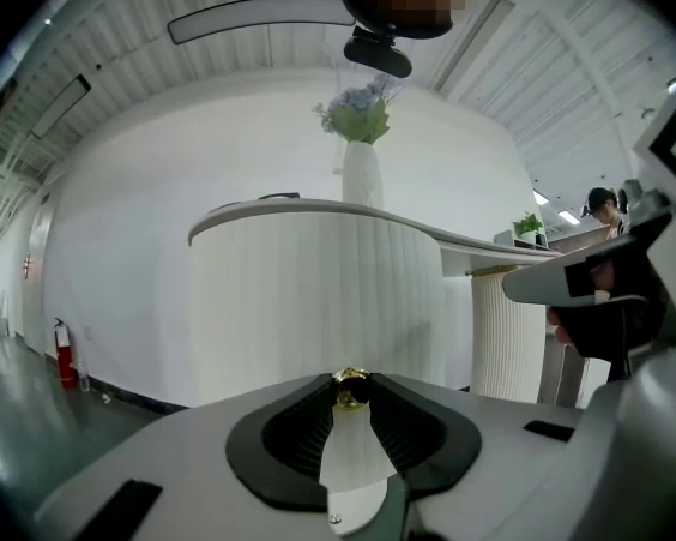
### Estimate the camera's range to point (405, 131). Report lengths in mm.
~1024 mm.

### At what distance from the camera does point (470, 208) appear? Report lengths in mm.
~979 mm.

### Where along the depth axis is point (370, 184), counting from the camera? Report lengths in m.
~0.251 m.

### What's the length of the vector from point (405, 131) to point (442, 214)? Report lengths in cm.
~64.6 cm.

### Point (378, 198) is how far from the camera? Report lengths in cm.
~25.3 cm.

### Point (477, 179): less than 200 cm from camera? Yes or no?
Yes.

